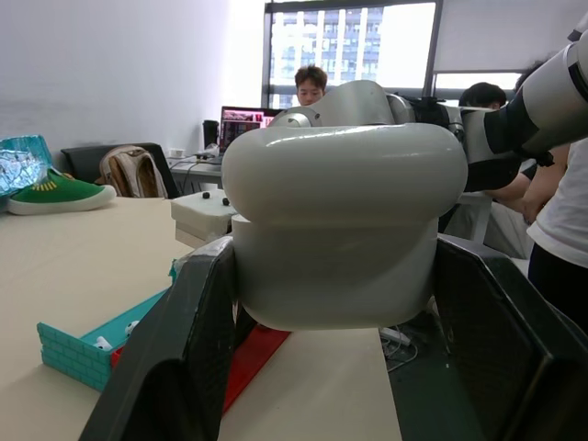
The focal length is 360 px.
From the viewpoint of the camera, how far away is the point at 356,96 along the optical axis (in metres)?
0.266

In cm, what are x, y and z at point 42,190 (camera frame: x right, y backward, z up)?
(-48.1, -69.0, 6.7)

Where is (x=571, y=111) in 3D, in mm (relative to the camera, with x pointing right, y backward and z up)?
(198, -254, 81)

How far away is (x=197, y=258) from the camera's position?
8.3 cm

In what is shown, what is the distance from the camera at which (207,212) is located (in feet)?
0.736

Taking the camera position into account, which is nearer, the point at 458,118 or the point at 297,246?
the point at 297,246

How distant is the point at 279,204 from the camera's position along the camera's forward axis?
0.076 metres

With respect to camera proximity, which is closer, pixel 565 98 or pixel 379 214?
pixel 379 214

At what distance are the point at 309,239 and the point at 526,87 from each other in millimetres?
293

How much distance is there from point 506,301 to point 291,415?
210 mm

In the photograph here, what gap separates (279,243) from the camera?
0.086 metres

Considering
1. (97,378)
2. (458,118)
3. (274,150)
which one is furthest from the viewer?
(458,118)

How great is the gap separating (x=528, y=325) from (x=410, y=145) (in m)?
0.039

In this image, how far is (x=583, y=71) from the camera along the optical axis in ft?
0.778

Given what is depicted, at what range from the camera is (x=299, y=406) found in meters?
0.246

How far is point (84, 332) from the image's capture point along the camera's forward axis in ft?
1.022

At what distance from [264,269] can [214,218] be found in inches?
5.46

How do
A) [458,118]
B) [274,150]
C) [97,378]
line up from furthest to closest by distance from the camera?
[458,118], [97,378], [274,150]

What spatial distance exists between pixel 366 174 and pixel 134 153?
115.4 cm

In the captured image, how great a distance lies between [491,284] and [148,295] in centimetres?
37.1

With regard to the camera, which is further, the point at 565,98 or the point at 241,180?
the point at 565,98

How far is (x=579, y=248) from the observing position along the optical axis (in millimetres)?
767

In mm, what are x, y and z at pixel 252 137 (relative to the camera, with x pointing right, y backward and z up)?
(-8, -76, 18)
